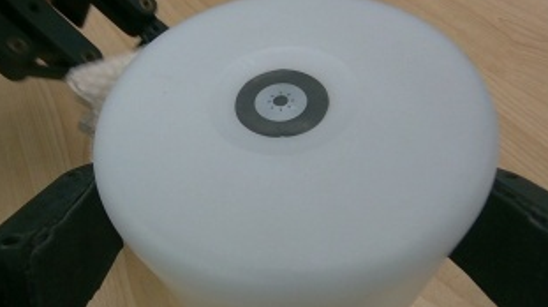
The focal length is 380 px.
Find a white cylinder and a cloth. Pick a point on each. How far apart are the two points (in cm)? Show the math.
White cylinder: at (291, 172), depth: about 6.1 cm
Cloth: at (101, 74), depth: about 12.9 cm
Gap in the image plane: about 6.4 cm
Depth gap = 12.9 - 6.1 = 6.8 cm
Distance = sqrt(gap in the image plane^2 + depth gap^2) = sqrt(6.4^2 + 6.8^2) = 9.3 cm
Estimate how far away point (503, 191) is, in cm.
7.3
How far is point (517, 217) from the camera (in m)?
0.069
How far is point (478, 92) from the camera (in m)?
0.068
